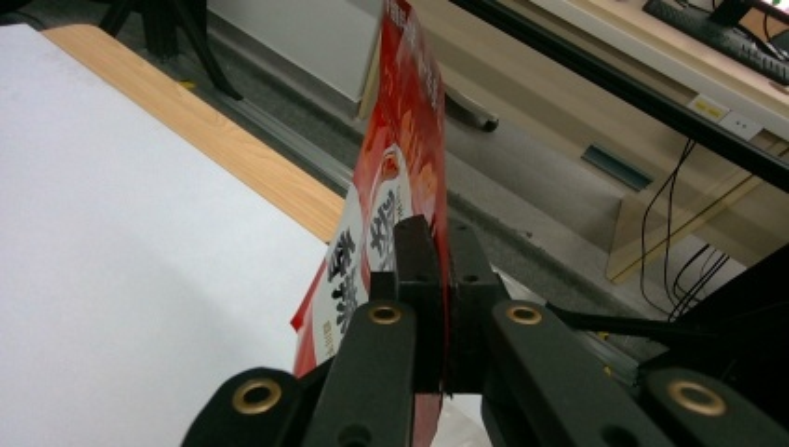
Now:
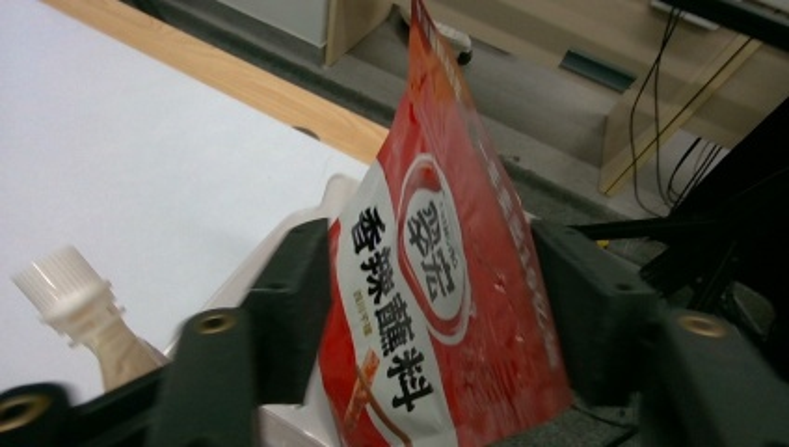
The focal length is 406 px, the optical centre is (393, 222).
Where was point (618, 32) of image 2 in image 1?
[641, 137]
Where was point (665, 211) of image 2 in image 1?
[668, 306]
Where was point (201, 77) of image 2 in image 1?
[255, 181]
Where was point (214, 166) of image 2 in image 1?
[260, 288]
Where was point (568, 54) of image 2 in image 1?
[590, 149]
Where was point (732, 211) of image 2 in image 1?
[734, 330]
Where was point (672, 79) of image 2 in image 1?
[688, 187]
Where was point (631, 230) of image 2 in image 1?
[633, 328]
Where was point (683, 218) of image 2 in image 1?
[685, 326]
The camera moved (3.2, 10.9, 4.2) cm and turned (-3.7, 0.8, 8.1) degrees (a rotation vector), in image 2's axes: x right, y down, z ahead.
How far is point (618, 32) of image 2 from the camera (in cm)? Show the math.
Match in image 1: (641, 137)
Lens distortion: small
Corrected for the turn = (641, 137) rotated by (3.7, -0.8, -8.1) degrees = (621, 76)
Shift in y = 76 - 32 = 44 px
Pixels from centre = 76 - 222 = -146 px
Depth = (focal length × move down - pixels from centre × move ahead) / shift = (406 × 10.9 - (-146) × 4.2) / 44 = (4425.4 - (-613.2)) / 44 = 5038.6 / 44 = 114.5 cm
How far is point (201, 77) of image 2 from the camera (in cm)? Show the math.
Match in image 1: (255, 181)
Lens distortion: small
Corrected for the turn = (255, 181) rotated by (3.7, -0.8, -8.1) degrees = (241, 175)
Shift in y = 175 - 77 = 98 px
Pixels from centre = 175 - 222 = -47 px
Depth = (focal length × move down - pixels from centre × move ahead) / shift = (406 × 10.9 - (-47) × 4.2) / 98 = (4425.4 - (-197.4)) / 98 = 4622.8 / 98 = 47.2 cm
